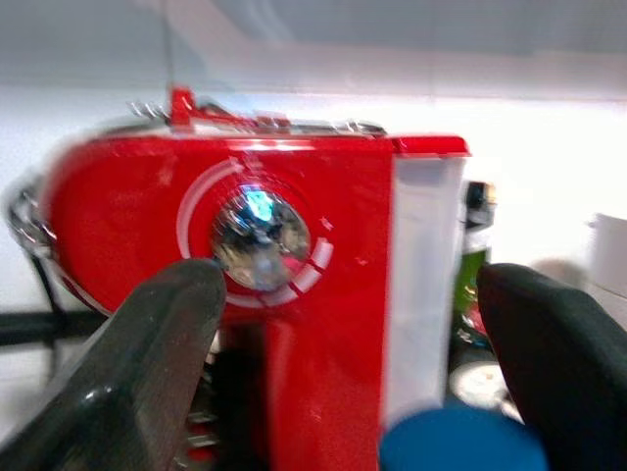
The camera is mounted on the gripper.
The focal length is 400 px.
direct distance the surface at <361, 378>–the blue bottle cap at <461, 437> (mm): 165
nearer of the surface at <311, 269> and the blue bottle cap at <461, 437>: blue bottle cap at <461, 437>
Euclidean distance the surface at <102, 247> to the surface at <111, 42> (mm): 263
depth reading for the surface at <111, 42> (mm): 361
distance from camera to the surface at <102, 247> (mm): 190
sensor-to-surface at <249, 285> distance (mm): 201
